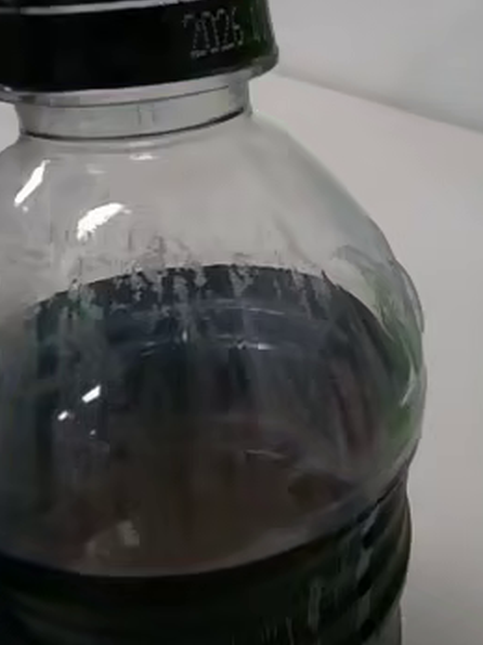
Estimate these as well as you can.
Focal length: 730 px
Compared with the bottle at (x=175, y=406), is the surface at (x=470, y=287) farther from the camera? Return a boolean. true
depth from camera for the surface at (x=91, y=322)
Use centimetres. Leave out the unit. 7.4
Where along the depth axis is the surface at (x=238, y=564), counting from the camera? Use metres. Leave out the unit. 0.076
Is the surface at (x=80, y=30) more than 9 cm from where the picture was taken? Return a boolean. false
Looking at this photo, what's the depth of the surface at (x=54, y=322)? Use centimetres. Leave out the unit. 7.5
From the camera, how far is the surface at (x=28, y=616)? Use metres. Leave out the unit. 0.082
